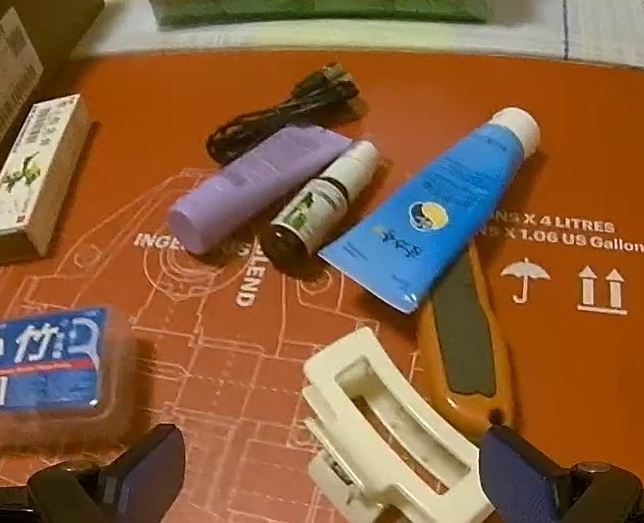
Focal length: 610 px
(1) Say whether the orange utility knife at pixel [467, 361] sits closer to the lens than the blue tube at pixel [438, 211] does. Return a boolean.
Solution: true
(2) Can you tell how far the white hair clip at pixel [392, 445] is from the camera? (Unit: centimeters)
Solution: 22.1
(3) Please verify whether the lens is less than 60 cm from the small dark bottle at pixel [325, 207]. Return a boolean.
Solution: true
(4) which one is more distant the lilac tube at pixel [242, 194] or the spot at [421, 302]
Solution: lilac tube at pixel [242, 194]
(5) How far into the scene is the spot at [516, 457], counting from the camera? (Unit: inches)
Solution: 4.4
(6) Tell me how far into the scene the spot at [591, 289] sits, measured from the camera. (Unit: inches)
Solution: 10.7
